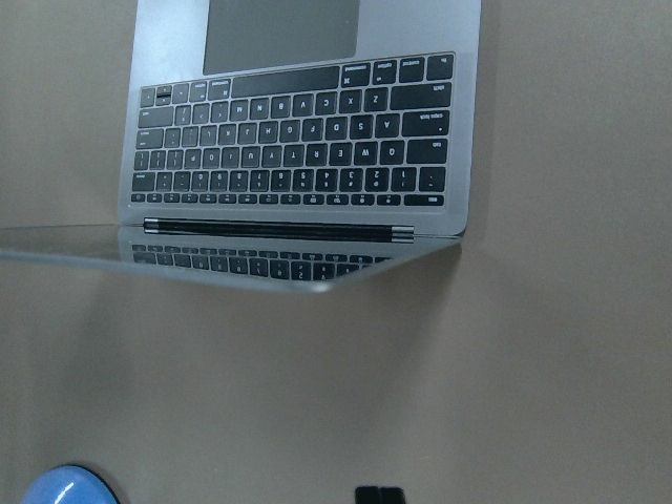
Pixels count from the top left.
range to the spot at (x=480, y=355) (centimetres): 30.6
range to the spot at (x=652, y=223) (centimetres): 27.0
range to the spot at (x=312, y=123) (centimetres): 35.5
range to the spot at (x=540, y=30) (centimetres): 30.0
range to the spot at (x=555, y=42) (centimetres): 29.5
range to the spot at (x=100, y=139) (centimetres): 45.5
